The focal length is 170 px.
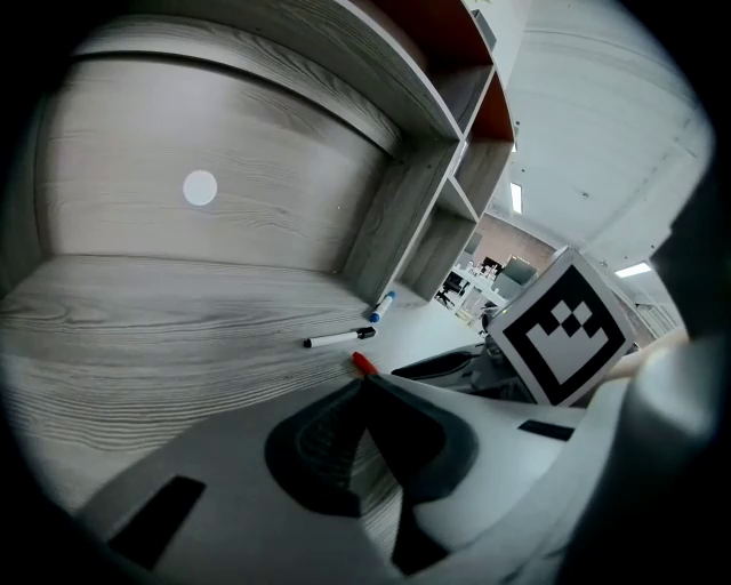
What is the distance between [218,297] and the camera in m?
0.177

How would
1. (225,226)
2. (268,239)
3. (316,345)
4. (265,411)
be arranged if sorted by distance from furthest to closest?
(268,239) > (225,226) > (316,345) > (265,411)

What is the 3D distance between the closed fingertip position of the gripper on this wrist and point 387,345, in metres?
0.142

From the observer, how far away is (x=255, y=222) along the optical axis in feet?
0.785

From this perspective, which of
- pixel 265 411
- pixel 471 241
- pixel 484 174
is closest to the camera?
pixel 265 411

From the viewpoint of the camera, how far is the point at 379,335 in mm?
259

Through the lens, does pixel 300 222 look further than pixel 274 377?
Yes

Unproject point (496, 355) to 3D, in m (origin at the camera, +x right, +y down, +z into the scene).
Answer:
(0.090, 0.046, 0.095)

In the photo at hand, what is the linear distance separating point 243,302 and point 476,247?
265.6cm

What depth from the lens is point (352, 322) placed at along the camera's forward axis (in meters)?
0.259

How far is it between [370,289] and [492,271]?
8.093 ft

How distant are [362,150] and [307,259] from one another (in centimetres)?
23.3

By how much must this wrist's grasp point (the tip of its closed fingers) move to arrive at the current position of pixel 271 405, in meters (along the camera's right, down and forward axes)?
(-0.081, 0.041, 0.003)

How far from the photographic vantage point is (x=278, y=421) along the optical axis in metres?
0.105

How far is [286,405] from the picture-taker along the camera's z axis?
11.9cm

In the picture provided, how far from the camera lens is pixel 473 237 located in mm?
2129

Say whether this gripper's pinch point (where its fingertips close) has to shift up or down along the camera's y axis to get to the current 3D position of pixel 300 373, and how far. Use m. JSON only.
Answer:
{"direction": "down", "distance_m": 0.029}

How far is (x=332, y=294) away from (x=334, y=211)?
15.6 cm

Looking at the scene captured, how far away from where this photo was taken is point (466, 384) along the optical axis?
0.095 metres

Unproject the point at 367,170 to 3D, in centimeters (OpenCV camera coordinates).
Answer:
(0.8, -22.4, 29.2)

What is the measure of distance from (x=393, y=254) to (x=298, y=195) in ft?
0.623

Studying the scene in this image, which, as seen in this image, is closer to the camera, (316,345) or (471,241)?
(316,345)

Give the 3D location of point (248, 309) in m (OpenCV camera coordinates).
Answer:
(-0.139, 0.026, 0.187)

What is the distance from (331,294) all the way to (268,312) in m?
0.124

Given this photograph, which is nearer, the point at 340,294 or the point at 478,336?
the point at 340,294

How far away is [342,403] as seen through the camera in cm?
7.9

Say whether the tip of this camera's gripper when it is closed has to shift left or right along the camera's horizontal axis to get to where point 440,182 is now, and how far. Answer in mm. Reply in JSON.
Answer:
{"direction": "right", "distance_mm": 114}
